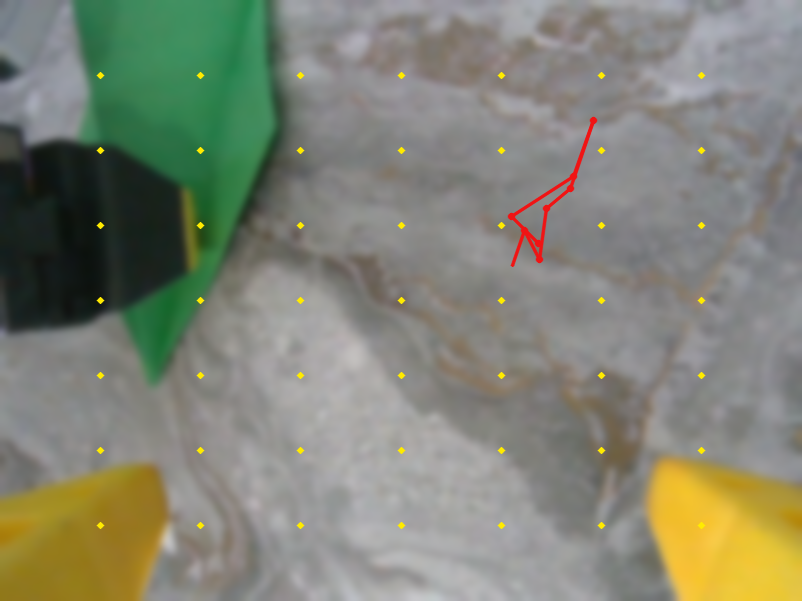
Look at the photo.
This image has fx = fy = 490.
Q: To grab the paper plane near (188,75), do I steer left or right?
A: Left
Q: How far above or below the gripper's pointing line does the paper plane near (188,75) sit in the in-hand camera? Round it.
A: 0.07 meters up
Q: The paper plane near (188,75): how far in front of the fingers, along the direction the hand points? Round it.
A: 0.18 meters
